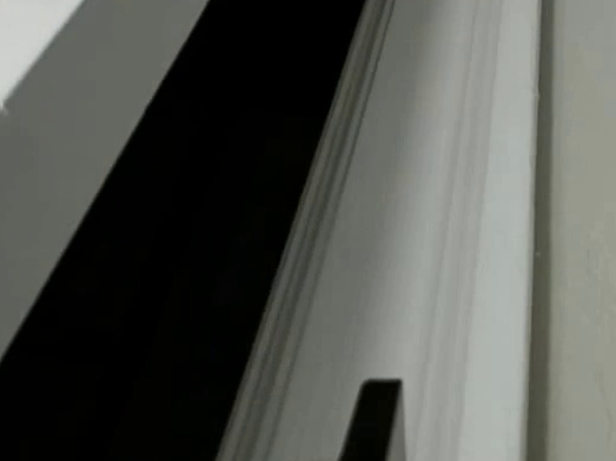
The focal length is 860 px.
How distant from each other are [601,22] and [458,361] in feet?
0.92

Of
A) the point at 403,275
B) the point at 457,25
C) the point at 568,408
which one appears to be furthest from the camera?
the point at 457,25

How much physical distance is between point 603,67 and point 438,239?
0.18 meters

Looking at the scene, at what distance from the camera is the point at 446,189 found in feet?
1.19

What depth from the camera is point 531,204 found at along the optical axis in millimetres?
346

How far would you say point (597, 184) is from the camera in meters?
0.38

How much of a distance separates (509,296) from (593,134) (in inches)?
5.38

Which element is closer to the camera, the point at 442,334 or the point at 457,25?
the point at 442,334

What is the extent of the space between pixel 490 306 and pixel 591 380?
45 millimetres

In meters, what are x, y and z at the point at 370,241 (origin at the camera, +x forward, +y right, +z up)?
(0.347, 0.025, -0.005)

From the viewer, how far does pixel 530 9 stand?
46.4cm

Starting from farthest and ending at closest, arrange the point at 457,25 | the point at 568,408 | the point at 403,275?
the point at 457,25
the point at 403,275
the point at 568,408

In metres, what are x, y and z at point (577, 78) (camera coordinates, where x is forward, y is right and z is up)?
(0.443, 0.141, 0.081)

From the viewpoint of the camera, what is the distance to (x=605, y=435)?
276 mm

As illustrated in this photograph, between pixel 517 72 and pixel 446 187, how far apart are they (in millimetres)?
93

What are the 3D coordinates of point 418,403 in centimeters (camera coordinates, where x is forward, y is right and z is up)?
(28.0, 3.6, -5.7)

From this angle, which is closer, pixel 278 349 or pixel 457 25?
pixel 278 349

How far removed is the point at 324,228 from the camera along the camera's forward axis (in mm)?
359

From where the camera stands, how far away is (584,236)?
351 millimetres

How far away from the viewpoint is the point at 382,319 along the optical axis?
313mm

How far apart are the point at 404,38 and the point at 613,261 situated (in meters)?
0.18

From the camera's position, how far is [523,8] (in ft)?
1.53
